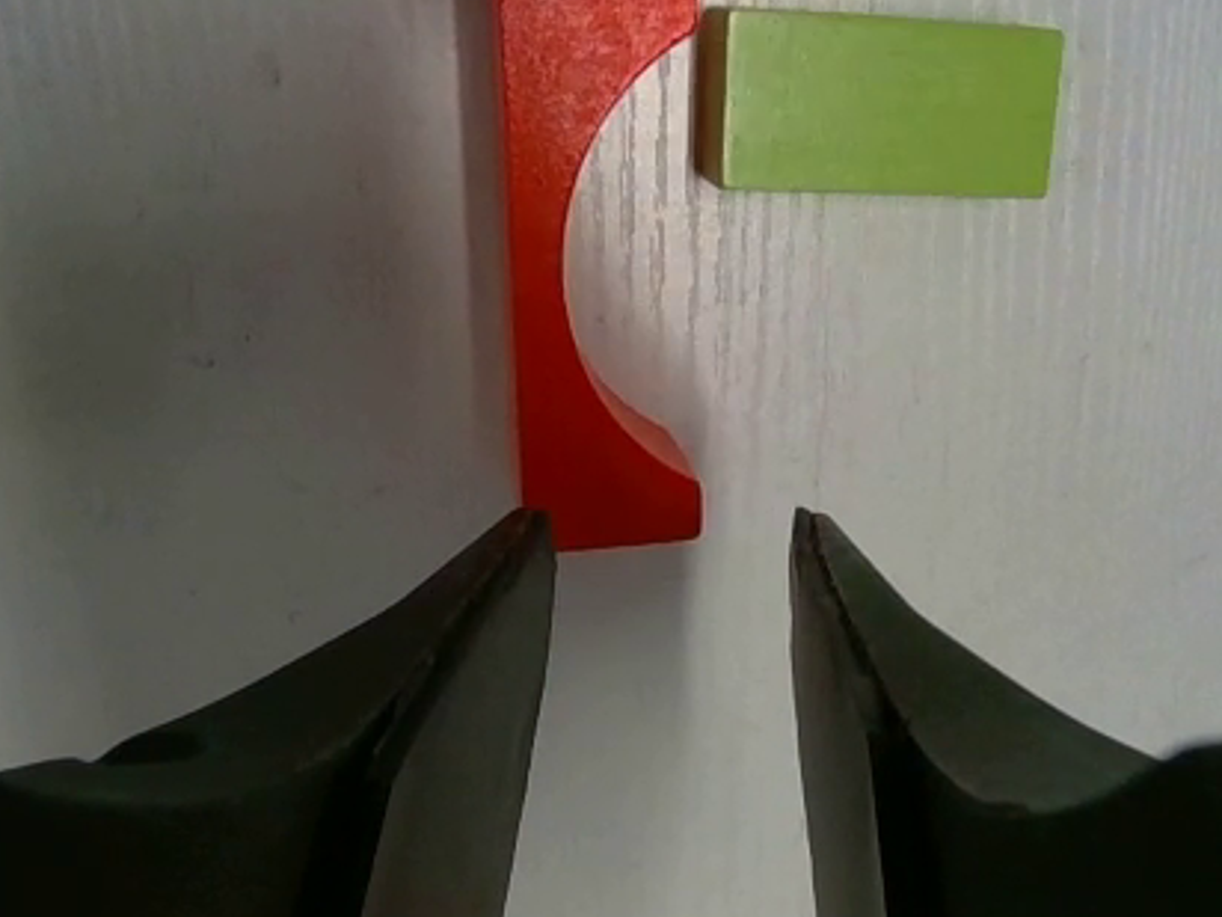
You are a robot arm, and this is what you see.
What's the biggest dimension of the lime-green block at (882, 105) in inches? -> 2.1
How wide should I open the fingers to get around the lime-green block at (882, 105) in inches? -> 1.0
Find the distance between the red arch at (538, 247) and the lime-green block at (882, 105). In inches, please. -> 2.1
